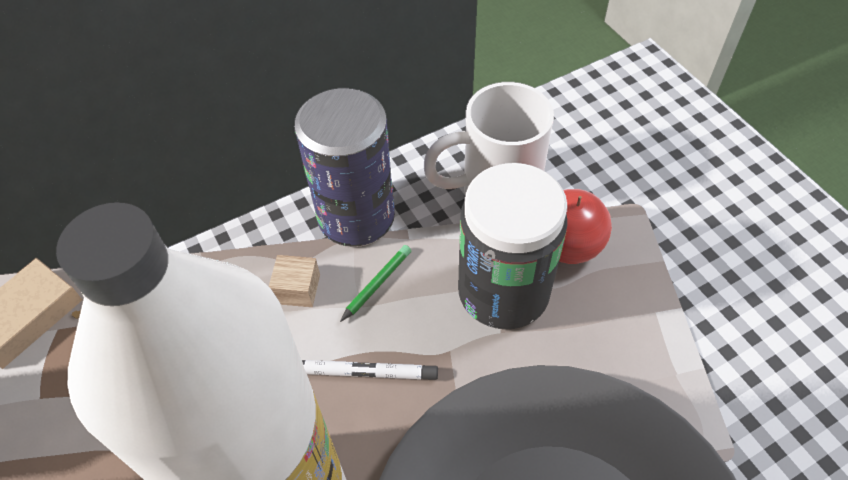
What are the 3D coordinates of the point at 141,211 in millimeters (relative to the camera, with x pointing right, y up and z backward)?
(-92, 9, -235)

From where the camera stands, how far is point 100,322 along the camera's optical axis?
24.3 centimetres

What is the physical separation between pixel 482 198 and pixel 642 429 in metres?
0.192

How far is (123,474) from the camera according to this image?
498 millimetres

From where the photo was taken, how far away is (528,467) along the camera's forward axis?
1.610ft

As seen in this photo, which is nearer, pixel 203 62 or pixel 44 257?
pixel 203 62

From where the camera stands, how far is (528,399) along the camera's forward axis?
506 mm

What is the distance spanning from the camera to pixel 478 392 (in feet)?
1.654

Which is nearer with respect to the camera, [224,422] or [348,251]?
[224,422]

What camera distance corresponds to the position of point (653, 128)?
67.2 centimetres

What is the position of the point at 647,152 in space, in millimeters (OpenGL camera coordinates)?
(203, 79, -656)

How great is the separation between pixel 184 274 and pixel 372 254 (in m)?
0.346

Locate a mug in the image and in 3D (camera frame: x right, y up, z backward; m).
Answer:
[500, 122], at (0.065, 0.099, -0.611)

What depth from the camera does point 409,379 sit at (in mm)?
533

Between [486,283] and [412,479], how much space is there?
140mm

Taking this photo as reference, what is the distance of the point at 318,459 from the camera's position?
1.225ft

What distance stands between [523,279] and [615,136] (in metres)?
0.242

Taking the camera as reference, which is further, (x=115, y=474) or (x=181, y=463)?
(x=115, y=474)

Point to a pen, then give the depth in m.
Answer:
(376,282), 0.572 m
